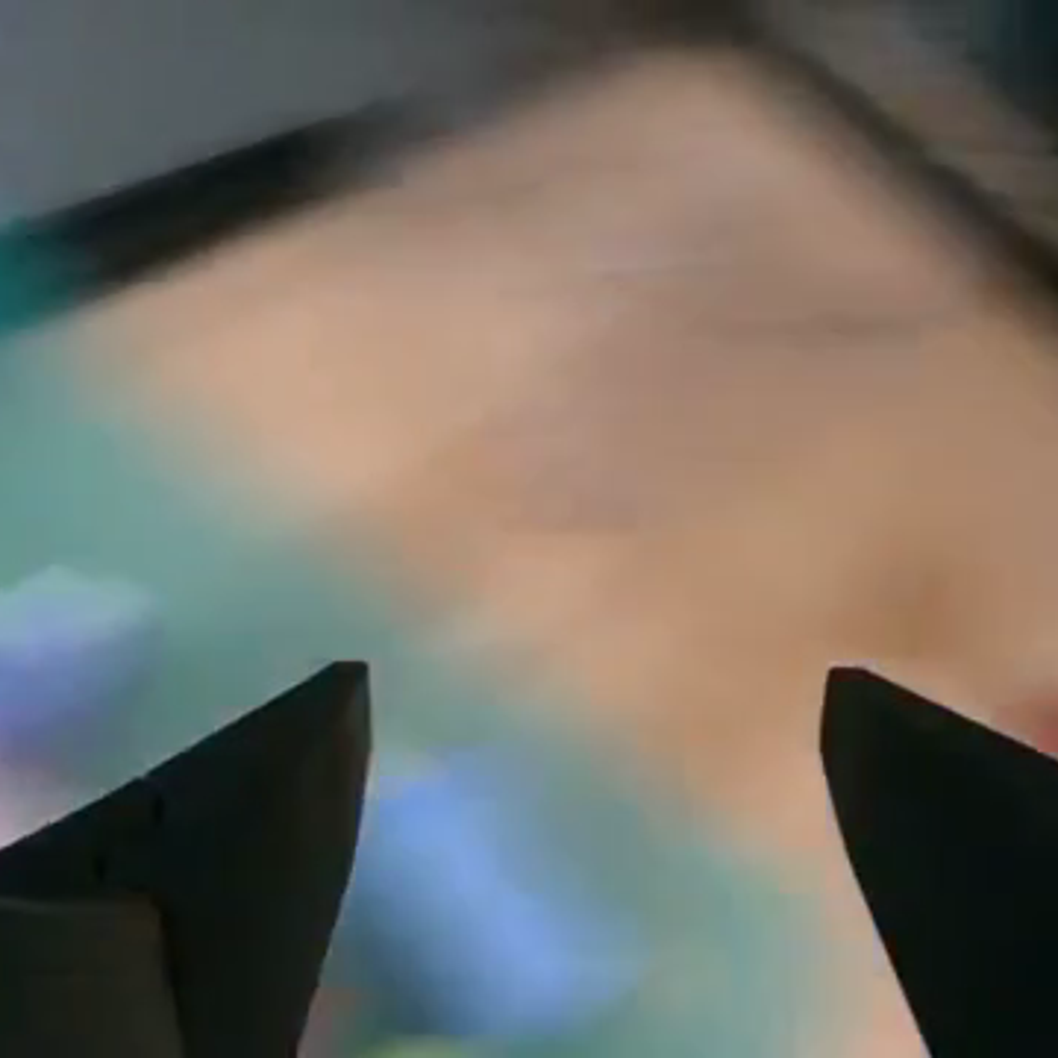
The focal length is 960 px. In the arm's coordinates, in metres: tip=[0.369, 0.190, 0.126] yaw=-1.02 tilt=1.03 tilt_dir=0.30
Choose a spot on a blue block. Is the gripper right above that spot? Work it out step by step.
Blue block: at (501, 959)
Spot straight below the gripper: (319, 963)
Error right in the picture ≈ 0.025 m
Error up in the picture ≈ -0.006 m
Picture right, in the arm's axes = (cos(yaw), sin(yaw)) = (cos(-1.02), sin(-1.02)) = (0.523, -0.852)
Picture up, in the arm's axes = (-sin(yaw), cos(yaw)) = (0.852, 0.523)
Move = error right × picture right + error up × picture up = 0.025 × (0.523, -0.852) + (-0.006) × (0.852, 0.523) = (0.008, -0.024) m
Target = tip + move = (0.369, 0.190) + (0.008, -0.024) = (0.377, 0.166) m
Distance to move = √(0.008² + (-0.024)²) = 0.025 m
Lined up (within 0.02 m)? 0.025 ≥ 0.02, so no
